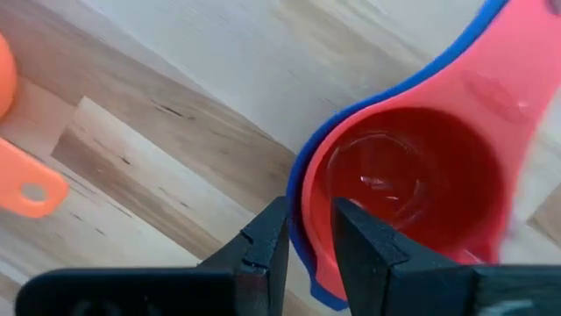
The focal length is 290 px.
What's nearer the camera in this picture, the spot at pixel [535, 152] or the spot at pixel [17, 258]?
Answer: The spot at pixel [535, 152]
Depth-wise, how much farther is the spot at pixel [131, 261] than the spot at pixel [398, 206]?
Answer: 2.6 centimeters
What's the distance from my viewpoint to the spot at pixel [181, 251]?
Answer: 17.5 centimeters
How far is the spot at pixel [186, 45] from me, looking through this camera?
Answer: 15.7 centimeters
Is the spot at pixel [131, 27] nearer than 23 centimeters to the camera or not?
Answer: Yes
